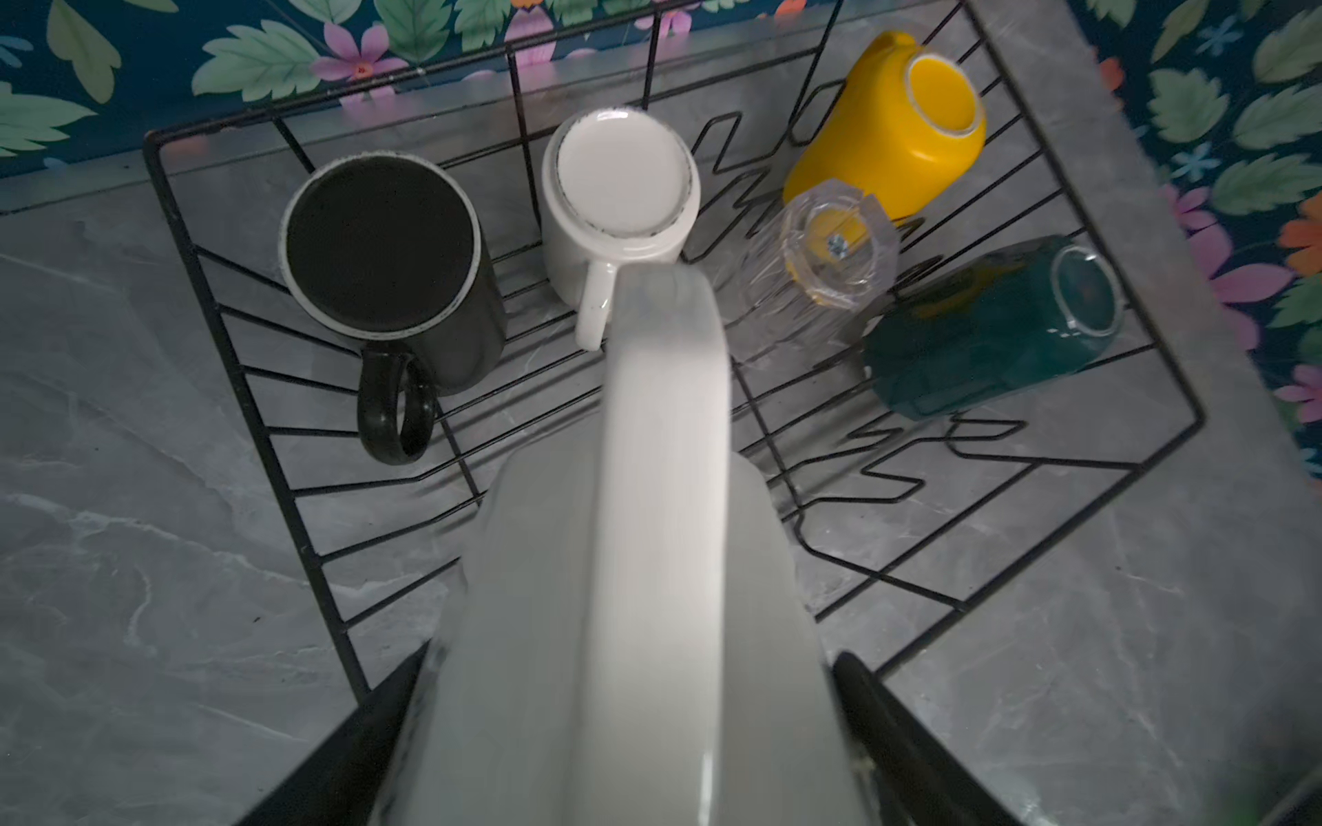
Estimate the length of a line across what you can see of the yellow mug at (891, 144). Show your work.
Physical size ≈ 7.9 cm
Endpoints: (833, 110), (953, 181)
Size in the image = √((953 - 833)² + (181 - 110)²) = 139 px
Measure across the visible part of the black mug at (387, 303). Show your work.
Physical size ≈ 6.7 cm
Endpoints: (333, 330), (488, 255)
Size in the image = √((488 - 333)² + (330 - 255)²) = 172 px
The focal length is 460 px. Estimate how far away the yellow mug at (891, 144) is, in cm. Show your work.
Depth = focal length × physical size / size in the image = 460 × 7.9 / 139 = 26.1 cm
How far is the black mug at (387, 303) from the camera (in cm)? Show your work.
Depth = focal length × physical size / size in the image = 460 × 6.7 / 172 = 17.9 cm
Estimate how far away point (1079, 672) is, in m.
0.35
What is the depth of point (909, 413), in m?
0.32
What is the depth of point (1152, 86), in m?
0.48
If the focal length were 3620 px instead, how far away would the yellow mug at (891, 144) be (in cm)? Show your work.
Depth = focal length × physical size / size in the image = 3620 × 7.9 / 139 = 205.7 cm
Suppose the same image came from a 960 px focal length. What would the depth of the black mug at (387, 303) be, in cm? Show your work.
Depth = focal length × physical size / size in the image = 960 × 6.7 / 172 = 37.4 cm
